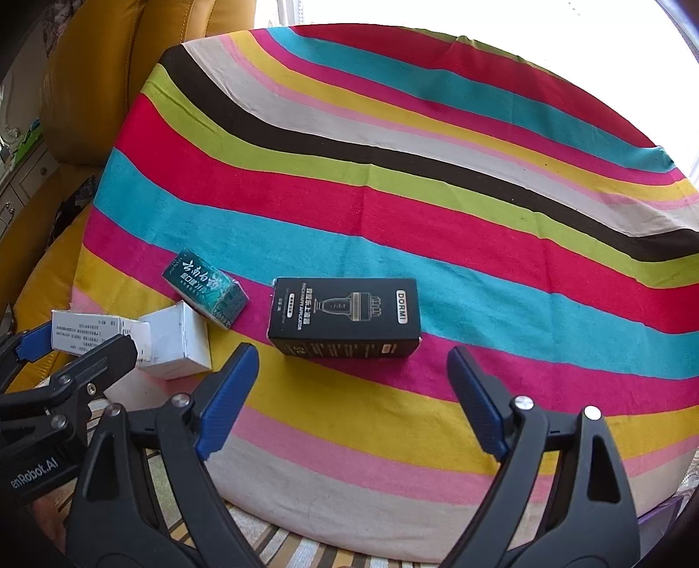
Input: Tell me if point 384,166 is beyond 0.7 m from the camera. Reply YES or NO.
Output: NO
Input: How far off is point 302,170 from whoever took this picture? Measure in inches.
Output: Around 10.9 in
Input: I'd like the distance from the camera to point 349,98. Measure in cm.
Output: Around 35.7 cm
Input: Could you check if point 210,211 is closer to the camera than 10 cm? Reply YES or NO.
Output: NO
